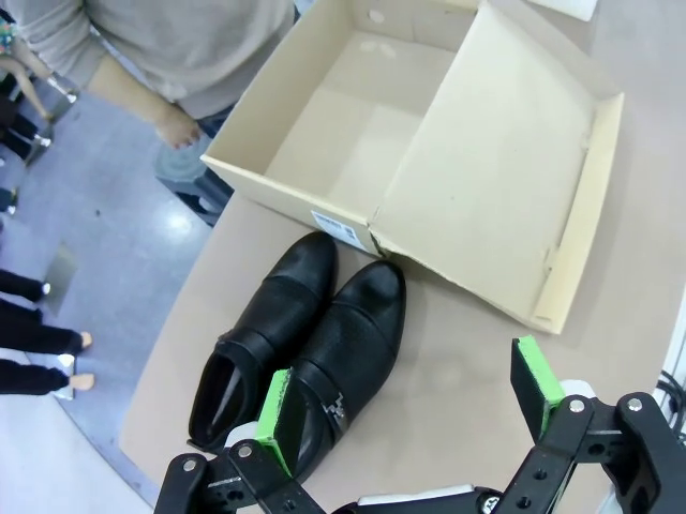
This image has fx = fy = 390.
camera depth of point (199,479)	0.083m
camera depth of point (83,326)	1.722m
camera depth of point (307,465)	0.338m
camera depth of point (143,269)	1.678m
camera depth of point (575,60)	0.392m
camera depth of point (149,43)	0.526m
